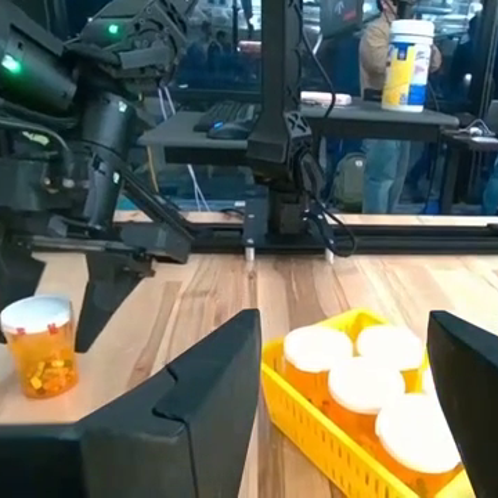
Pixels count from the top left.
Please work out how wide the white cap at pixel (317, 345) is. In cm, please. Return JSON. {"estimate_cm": 4.5}
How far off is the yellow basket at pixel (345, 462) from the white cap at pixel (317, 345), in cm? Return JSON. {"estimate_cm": 7.6}
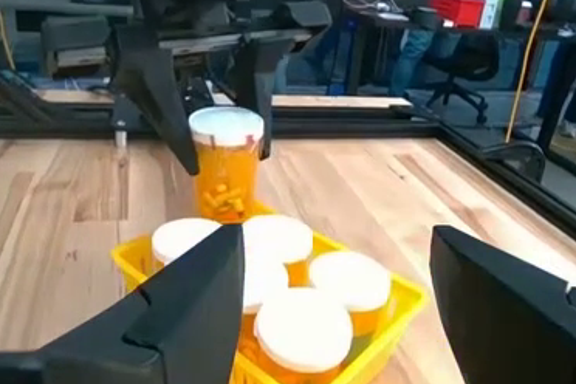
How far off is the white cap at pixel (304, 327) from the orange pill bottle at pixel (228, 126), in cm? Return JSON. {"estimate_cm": 12.9}
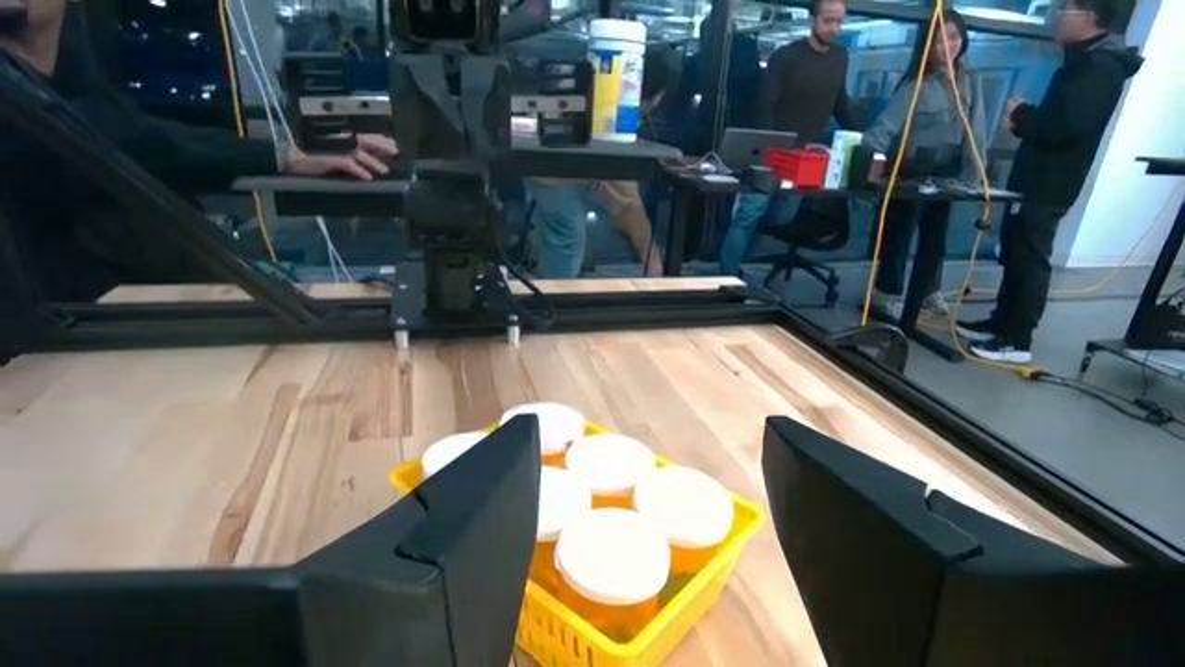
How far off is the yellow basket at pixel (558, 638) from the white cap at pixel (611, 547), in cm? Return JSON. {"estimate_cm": 4.1}
